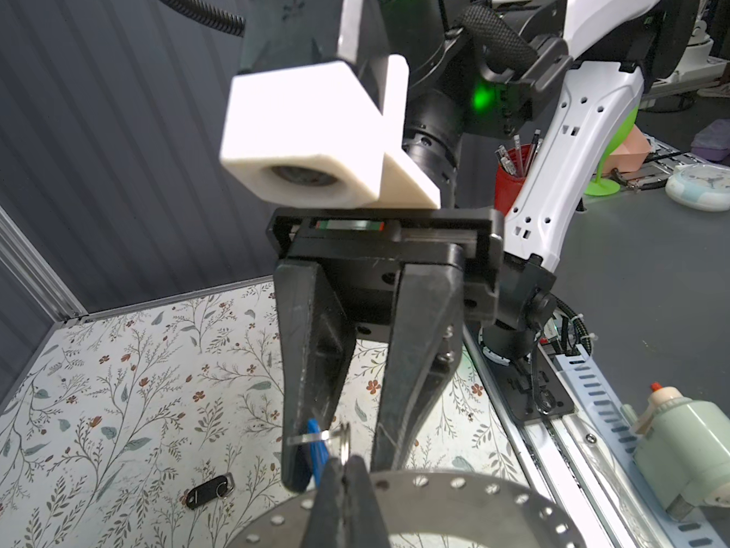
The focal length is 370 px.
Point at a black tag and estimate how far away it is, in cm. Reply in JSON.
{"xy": [209, 492], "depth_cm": 41.9}
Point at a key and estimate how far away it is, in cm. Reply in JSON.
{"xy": [304, 440], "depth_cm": 13.0}
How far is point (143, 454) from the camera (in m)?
0.471
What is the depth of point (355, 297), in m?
0.167
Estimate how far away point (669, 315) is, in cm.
48.2
